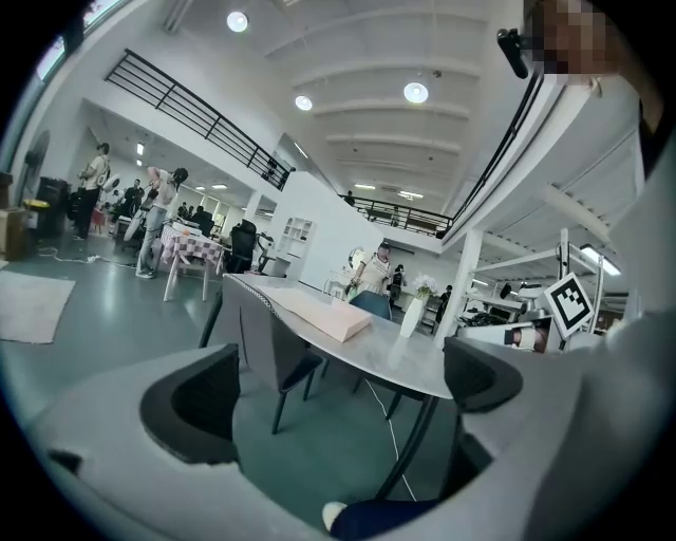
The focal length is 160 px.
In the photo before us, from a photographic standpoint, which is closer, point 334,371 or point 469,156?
point 334,371

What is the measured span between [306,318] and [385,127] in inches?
269.28

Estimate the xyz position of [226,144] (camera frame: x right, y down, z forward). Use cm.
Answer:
(-311.2, -328.6, 305.3)

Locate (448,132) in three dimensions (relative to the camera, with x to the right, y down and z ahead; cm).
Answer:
(347.2, -443.0, 371.8)

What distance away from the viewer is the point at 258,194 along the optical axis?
176.85 inches

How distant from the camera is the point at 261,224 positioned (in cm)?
704.9

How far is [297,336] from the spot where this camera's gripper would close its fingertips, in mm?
436

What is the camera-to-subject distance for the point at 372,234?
407.5 cm

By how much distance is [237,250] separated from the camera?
6.346 feet

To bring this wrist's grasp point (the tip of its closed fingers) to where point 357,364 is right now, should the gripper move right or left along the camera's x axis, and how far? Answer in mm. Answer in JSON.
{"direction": "right", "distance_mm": 34}

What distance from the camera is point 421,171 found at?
19.615 ft

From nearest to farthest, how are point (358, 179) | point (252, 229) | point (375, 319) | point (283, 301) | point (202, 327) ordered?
point (283, 301), point (375, 319), point (202, 327), point (252, 229), point (358, 179)

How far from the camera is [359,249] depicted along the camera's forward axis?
162.43 inches

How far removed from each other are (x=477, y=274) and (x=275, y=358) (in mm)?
3013

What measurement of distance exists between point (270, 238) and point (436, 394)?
5168 millimetres

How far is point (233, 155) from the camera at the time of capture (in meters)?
3.385

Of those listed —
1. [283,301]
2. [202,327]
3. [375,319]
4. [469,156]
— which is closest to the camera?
[283,301]

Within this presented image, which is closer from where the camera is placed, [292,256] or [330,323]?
[330,323]

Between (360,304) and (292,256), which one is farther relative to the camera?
(292,256)

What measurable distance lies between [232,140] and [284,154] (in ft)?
10.718

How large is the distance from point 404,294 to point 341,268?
118.54 inches

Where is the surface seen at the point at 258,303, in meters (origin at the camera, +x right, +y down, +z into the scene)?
(-0.257, 0.113, 0.444)

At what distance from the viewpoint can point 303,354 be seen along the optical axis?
0.512 m

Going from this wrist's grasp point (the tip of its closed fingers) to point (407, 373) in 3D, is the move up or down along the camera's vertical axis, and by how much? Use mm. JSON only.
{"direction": "down", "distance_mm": 279}

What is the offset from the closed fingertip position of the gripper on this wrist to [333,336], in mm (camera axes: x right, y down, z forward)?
(-42, 193, 424)

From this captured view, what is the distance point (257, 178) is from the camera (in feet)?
13.832

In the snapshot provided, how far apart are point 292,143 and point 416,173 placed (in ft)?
18.217
